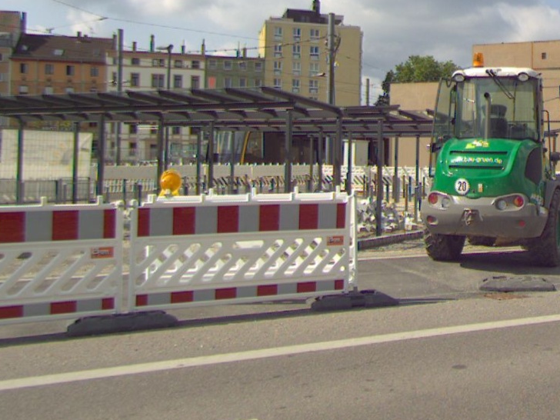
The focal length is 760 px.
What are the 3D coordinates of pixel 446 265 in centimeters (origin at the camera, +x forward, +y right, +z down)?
(988, 219, 72)

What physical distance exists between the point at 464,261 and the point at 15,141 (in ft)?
43.5

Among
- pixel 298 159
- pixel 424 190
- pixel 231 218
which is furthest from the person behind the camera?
pixel 298 159

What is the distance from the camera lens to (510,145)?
9490mm

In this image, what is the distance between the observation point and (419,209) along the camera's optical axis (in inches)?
394

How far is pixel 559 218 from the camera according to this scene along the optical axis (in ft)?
37.2

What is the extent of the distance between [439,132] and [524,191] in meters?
1.75

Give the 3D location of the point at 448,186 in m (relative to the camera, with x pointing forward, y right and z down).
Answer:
(9.70, 2.19, -0.28)

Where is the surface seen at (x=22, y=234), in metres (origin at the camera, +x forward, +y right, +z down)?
(7.04, -2.07, 0.17)

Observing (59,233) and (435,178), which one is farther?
(435,178)

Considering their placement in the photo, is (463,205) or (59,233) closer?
(59,233)

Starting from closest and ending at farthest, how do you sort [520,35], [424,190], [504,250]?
1. [424,190]
2. [504,250]
3. [520,35]

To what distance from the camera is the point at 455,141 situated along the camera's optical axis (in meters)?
9.89

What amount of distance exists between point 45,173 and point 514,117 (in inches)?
568

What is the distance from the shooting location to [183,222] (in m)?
7.42

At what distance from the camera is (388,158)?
111ft

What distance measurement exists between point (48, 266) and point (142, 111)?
598 centimetres

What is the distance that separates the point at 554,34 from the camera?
37477 mm

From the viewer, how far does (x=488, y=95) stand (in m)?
10.2

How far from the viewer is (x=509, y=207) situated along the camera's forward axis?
30.7ft

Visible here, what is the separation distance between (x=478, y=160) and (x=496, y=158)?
9.4 inches

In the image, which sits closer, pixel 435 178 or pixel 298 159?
pixel 435 178

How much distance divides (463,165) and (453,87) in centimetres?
151
